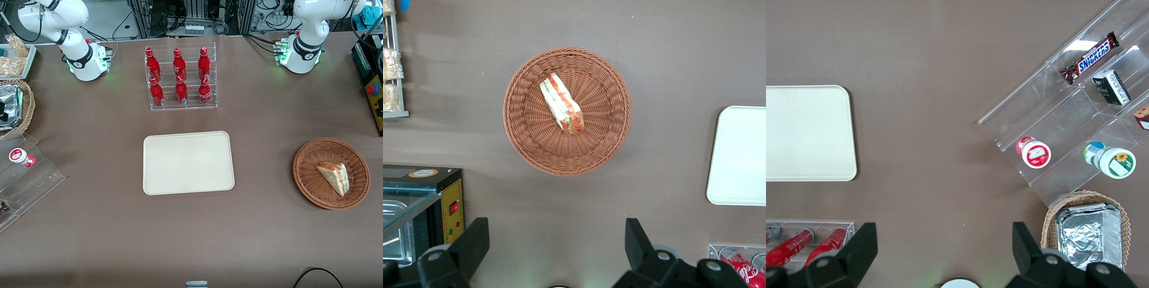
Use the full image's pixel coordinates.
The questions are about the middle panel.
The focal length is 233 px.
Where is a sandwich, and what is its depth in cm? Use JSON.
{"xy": [562, 104], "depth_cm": 47.9}
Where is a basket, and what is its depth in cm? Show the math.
Pixel: (527, 144)
Opposite edges: (558, 48), (576, 174)
Apparent span = sqrt((576 - 558)**2 + (174 - 48)**2) = 127 px
Actual span ~ 29.1 cm
Distance = focal length * actual span / apparent span = 233 * 29.1 / 127 = 53.4 cm
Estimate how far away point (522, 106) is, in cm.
57.0
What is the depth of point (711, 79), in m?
0.573
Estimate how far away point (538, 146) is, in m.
0.590
